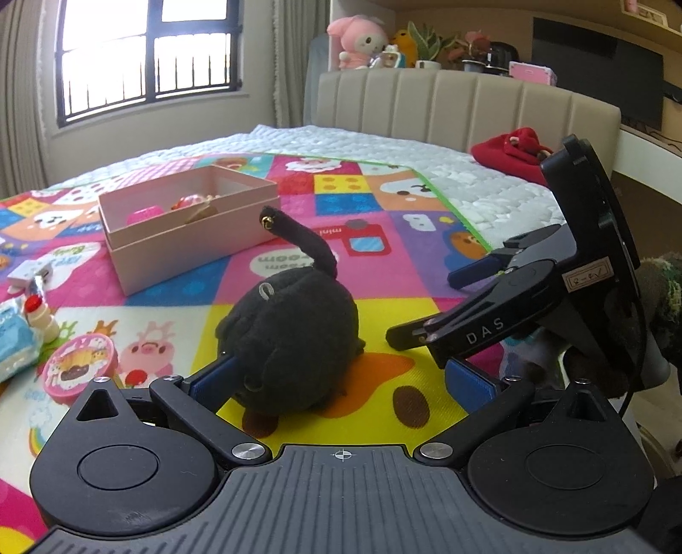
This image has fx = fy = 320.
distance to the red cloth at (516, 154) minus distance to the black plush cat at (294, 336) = 64.6 cm.
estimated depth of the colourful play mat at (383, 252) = 34.7 cm.
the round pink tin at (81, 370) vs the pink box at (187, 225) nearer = The round pink tin.
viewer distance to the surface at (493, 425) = 6.8 cm.
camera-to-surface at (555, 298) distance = 14.3 cm.
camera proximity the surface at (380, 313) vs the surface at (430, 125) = The surface at (380, 313).
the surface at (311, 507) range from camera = 4.5 cm.
